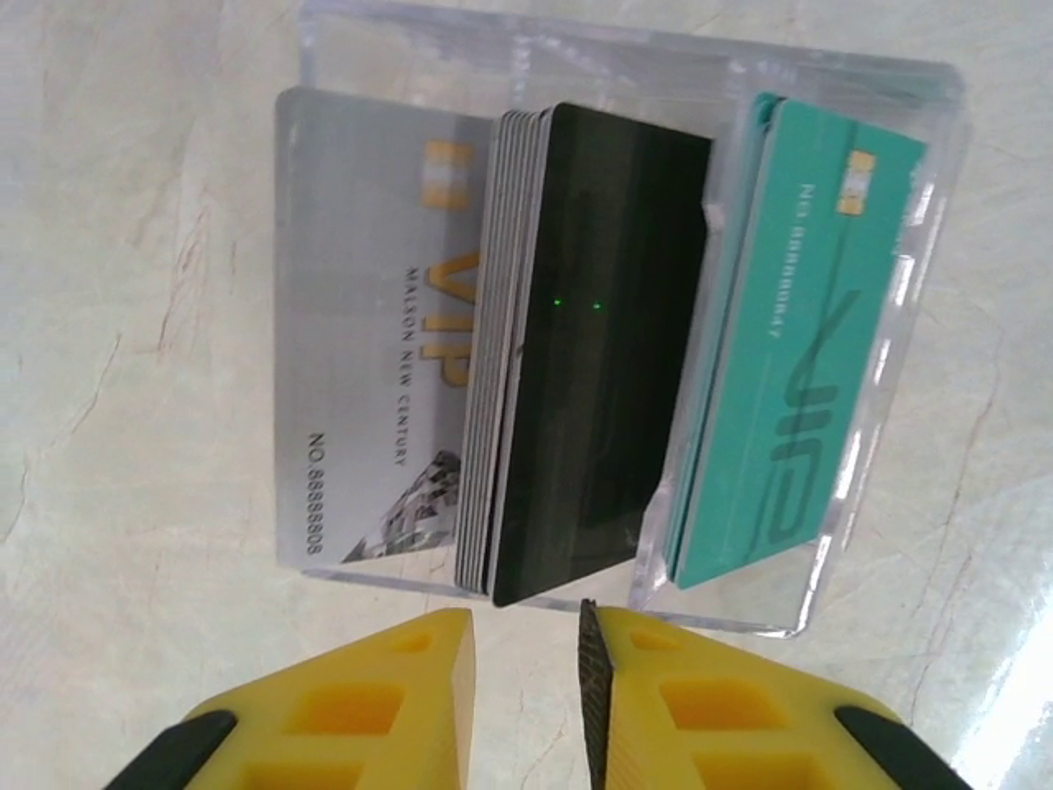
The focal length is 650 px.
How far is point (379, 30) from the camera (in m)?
0.11
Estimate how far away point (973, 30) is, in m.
0.13
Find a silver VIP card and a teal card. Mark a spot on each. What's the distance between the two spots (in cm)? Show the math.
Silver VIP card: pixel (371, 313), depth ≈ 11.4 cm
Teal card: pixel (807, 329), depth ≈ 12.1 cm
Offset in the image plane ≈ 8.0 cm
Depth offset = 12.1 - 11.4 = 0.7 cm
Total distance = √(offset in the image plane² + depth offset²) = √(8.0² + 0.7²) = 8.0 cm
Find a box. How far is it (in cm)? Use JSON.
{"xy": [856, 329], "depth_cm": 13.1}
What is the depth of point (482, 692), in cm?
20.4
